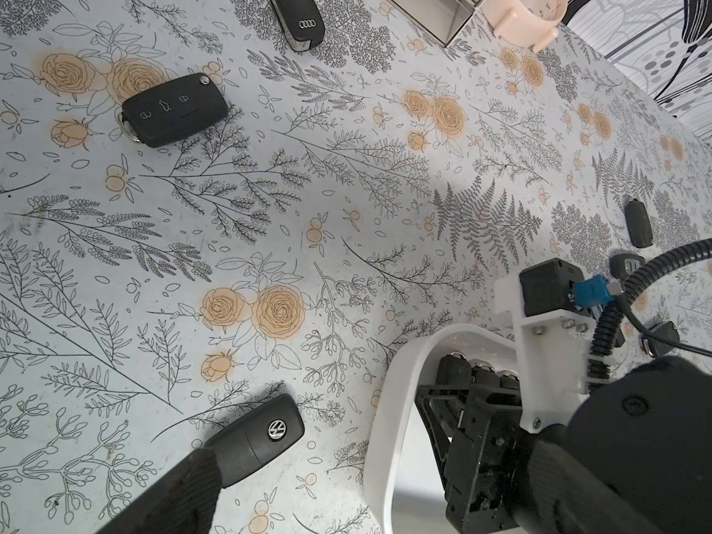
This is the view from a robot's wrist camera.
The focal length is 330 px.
1. From the wrist camera, does the Audi fob located at (291, 1) show up left or right of the gripper?
In the photo, the Audi fob located at (291, 1) is found to the left of the gripper.
2. What advance is still needed to bring the fingertips level with the Audi fob located at (291, 1)?
Moving straight along its axis, the tool tip reaches the level of the Audi fob located at (291, 1) after 28.0 centimetres.
3. In the wrist camera's image, what's the vertical gap between the Audi fob located at (291, 1) and the gripper's pointing direction?
Measured in the wrist cam image, the Audi fob located at (291, 1)'s vertical distance from the end effector's aim line is 15.6 centimetres up.
